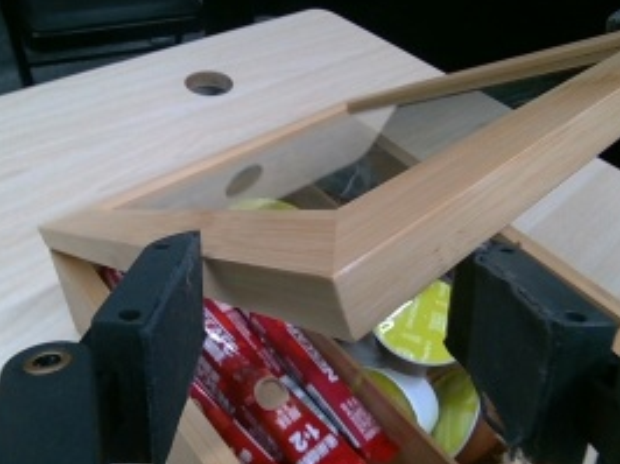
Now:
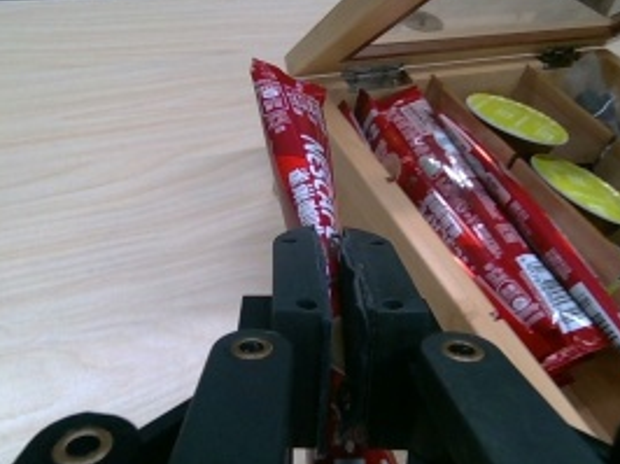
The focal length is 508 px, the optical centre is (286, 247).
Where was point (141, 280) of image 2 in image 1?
out of view
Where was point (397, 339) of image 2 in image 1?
on the gripper
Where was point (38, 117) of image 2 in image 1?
out of view
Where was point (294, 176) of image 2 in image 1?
hidden
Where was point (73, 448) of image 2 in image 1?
on the gripper
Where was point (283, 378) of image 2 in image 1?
on the gripper
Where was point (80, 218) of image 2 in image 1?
out of view
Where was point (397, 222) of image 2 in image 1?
hidden
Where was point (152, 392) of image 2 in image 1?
out of view
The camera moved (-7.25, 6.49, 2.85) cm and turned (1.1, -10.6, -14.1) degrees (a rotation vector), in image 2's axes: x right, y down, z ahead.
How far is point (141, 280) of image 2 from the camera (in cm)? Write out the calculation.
In image 1: out of view, so can't triangulate
Depth ≈ 24.8 cm
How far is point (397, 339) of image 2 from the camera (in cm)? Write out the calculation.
In image 1: it moves with the camera, so can't triangulate
Depth ≈ 7.8 cm
